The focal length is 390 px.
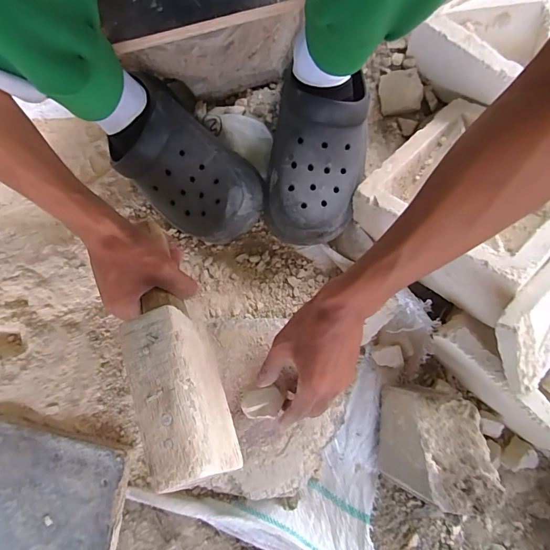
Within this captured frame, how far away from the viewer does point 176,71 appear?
1.572 ft

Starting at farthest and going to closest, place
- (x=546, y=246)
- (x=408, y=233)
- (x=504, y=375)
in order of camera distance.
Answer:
(x=504, y=375) > (x=546, y=246) > (x=408, y=233)

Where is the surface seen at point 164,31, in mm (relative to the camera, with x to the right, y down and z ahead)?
(-119, -261, 415)

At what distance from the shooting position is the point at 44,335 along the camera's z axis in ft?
1.526

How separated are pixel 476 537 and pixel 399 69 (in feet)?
1.991

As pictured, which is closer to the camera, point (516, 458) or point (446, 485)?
point (446, 485)

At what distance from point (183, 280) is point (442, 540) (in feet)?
1.425

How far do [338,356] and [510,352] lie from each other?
0.161 meters

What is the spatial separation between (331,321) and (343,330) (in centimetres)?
1.4

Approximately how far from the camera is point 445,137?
1.543 feet

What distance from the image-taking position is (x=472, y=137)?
9.97 inches

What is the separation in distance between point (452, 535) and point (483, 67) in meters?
0.548

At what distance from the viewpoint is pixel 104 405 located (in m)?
0.463

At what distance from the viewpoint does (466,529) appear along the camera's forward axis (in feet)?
1.577

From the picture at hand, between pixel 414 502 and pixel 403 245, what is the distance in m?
0.357

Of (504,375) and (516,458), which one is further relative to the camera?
(516,458)

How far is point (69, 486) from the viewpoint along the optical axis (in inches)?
17.62

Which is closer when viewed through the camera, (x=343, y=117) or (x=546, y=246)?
(x=546, y=246)

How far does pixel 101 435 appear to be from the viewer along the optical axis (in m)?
0.462

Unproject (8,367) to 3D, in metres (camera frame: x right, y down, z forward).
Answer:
(-0.320, 0.111, 0.465)

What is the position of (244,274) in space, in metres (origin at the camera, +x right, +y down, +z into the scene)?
(-0.039, 0.000, 0.506)

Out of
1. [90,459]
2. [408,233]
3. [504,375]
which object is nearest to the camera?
[408,233]

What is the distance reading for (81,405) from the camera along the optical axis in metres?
0.464
